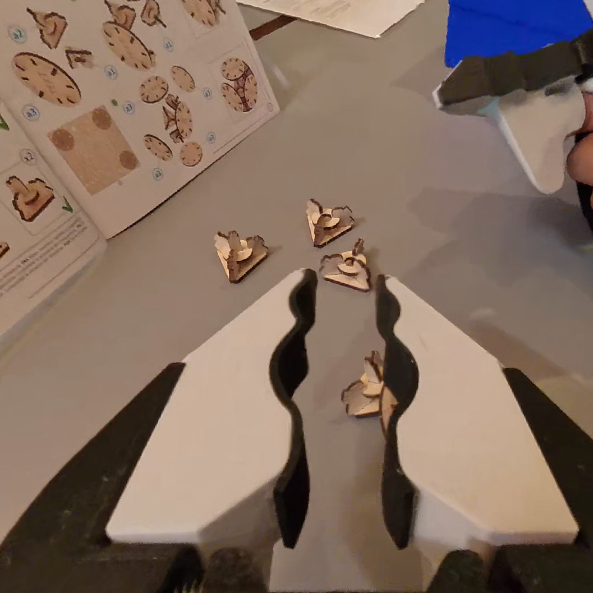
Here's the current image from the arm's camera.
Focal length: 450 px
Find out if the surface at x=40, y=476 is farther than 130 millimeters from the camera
Yep
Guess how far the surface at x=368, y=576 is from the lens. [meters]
Around 0.165 meters.
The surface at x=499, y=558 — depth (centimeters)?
That's 5.7 centimeters.
